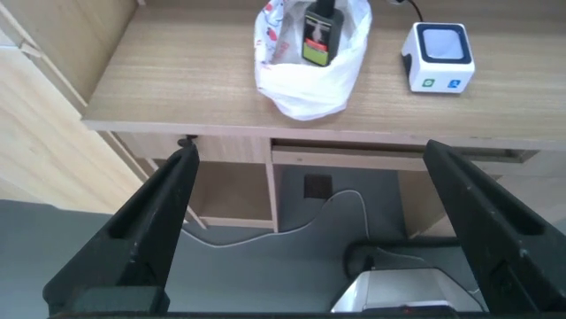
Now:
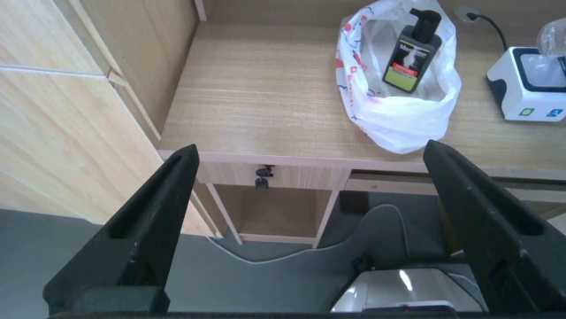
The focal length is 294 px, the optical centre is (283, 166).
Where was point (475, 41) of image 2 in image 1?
[397, 21]
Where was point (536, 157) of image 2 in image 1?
[435, 124]
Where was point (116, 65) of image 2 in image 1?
[29, 37]
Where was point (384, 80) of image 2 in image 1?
[303, 56]
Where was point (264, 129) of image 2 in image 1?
[183, 101]
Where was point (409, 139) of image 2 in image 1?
[309, 106]
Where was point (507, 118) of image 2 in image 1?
[412, 89]
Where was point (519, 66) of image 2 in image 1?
[421, 39]
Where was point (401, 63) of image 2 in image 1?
[311, 38]
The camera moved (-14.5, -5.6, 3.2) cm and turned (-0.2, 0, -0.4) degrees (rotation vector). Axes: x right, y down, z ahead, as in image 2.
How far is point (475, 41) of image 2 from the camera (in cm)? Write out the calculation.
Match in image 1: (397, 21)
Lens distortion: small
Without the rotation = (397, 21) rotated by (0.2, 0, 0.4) degrees = (398, 21)
Parallax in x = 398 - 475 = -77 px
Pixels from centre = 398 - 283 = 115 px
Depth = (focal length × move right - pixels from centre × move ahead) / parallax = (294 × (-14.5) - 115 × 3.2) / (-77) = (-4263 - 368) / (-77) = -4631 / (-77) = 60.1 cm
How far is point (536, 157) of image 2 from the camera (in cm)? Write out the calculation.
Match in image 1: (435, 124)
Lens distortion: small
Without the rotation = (435, 124) rotated by (0.2, 0, 0.4) degrees = (435, 124)
Parallax in x = 435 - 536 = -101 px
Pixels from centre = 435 - 283 = 152 px
Depth = (focal length × move right - pixels from centre × move ahead) / parallax = (294 × (-14.5) - 152 × 3.2) / (-101) = (-4263 - 486.4) / (-101) = -4749.4 / (-101) = 47.0 cm
